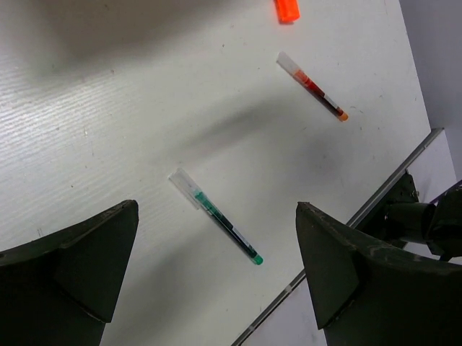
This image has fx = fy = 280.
Operator: Which way should the end effector shift to line up with the green-ended marker at (180, 178), left or right? Answer in JSON.
Robot: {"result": "left"}
Operator: Along the approach direction, how far is the green-ended marker at (180, 178) past the fingertips in millimetres? Answer in JSON.
Robot: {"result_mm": 84}
